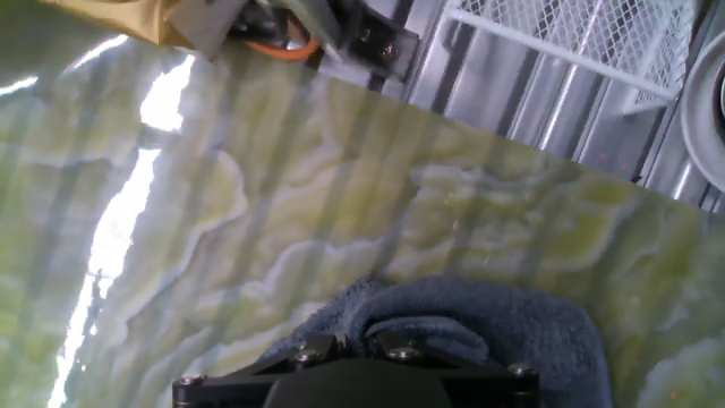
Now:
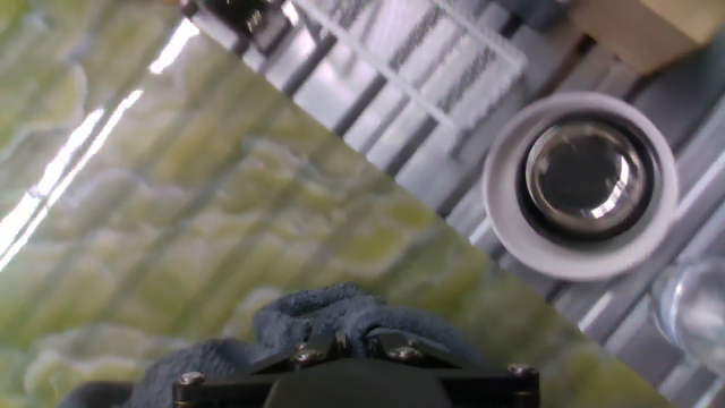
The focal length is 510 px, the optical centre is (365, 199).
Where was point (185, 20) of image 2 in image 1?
[314, 74]
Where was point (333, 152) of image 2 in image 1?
[505, 155]
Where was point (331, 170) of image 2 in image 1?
[509, 174]
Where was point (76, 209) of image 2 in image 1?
[270, 293]
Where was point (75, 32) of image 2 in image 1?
[209, 122]
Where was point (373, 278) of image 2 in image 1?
[589, 268]
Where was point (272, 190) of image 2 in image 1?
[457, 213]
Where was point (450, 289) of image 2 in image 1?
[672, 252]
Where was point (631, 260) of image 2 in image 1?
out of view
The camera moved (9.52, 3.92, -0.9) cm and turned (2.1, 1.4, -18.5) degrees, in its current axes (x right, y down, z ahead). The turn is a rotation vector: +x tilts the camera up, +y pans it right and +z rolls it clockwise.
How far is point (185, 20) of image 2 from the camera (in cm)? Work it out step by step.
Match in image 1: (314, 74)
Lens distortion: small
Corrected for the turn = (314, 74) rotated by (-2.1, -1.4, 18.5) degrees = (341, 82)
Parallax in x = 341 − 185 = 156 px
Pixels from centre = 341 − 365 = -24 px
Depth = (focal length × move right − pixels from centre × move ahead) ÷ parallax = (510 × 9.52 − (-24) × (-0.9)) ÷ 156 = (4855.2 − 21.6) ÷ 156 = 4833.6 ÷ 156 = 31.0 cm
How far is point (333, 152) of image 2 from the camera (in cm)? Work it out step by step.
Match in image 1: (505, 155)
Lens distortion: small
Corrected for the turn = (505, 155) rotated by (-2.1, -1.4, 18.5) degrees = (495, 218)
Parallax in x = 495 − 333 = 162 px
Pixels from centre = 495 − 365 = 130 px
Depth = (focal length × move right − pixels from centre × move ahead) ÷ parallax = (510 × 9.52 − 130 × (-0.9)) ÷ 162 = (4855.2 − (-117)) ÷ 162 = 4972.2 ÷ 162 = 30.7 cm
